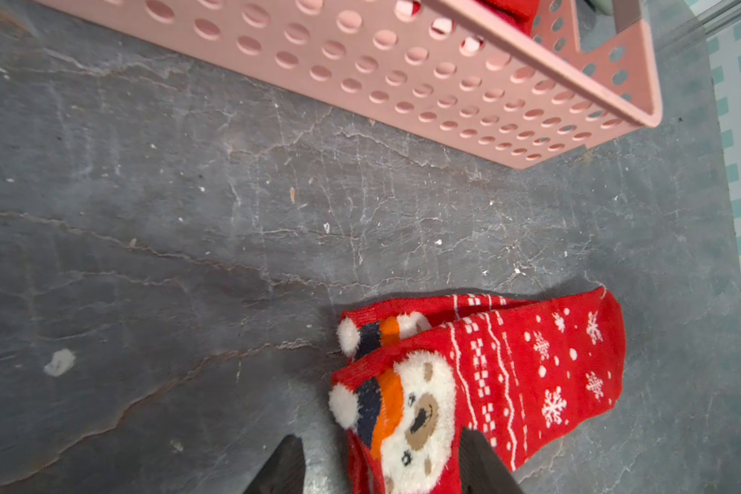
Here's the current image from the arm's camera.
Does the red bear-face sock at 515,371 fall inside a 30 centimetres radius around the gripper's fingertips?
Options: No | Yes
Yes
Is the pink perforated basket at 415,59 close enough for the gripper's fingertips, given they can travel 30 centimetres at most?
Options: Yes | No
Yes
